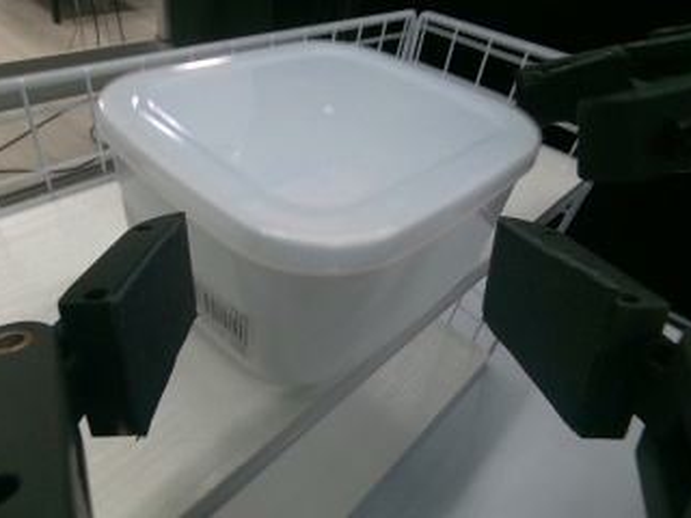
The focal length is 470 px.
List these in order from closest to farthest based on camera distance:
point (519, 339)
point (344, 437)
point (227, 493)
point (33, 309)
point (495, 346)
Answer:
point (519, 339)
point (227, 493)
point (33, 309)
point (344, 437)
point (495, 346)

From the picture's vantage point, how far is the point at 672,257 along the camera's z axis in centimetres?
59.5

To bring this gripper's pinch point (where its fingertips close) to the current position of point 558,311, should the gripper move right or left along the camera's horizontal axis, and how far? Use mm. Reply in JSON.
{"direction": "right", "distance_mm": 37}

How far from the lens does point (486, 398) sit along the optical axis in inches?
15.94

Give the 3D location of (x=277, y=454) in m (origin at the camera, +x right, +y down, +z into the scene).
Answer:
(-0.020, 0.057, 0.135)

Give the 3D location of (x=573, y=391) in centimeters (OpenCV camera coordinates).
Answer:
(3.9, 2.3, 8.4)

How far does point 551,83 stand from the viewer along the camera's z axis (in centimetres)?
18.2

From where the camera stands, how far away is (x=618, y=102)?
12.7cm

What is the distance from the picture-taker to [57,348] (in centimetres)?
6.5

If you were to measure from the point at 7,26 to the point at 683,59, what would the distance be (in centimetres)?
297.8

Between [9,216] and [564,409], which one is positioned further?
[9,216]

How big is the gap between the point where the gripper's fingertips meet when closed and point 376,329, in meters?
0.050

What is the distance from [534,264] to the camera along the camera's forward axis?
96 millimetres

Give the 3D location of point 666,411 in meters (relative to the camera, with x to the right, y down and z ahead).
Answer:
(0.047, 0.023, 0.073)

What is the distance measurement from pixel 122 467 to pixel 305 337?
0.060 meters

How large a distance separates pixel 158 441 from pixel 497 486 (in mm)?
297

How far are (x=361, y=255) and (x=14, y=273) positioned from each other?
0.135 m

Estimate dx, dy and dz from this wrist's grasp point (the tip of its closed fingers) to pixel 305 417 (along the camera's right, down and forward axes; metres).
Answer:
(-0.013, 0.046, 0.029)

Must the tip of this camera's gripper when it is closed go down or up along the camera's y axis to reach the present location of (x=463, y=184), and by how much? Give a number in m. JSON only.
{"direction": "up", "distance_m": 0.024}

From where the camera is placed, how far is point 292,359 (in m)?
0.140

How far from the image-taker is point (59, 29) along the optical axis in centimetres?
233.9

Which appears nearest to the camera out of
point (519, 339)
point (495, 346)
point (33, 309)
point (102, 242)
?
point (519, 339)

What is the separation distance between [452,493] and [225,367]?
25.7 cm

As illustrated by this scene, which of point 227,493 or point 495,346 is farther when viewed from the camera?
point 495,346

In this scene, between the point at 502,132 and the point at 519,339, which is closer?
the point at 519,339

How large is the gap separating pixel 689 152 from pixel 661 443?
0.092 meters

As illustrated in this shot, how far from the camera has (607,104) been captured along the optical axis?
129 mm
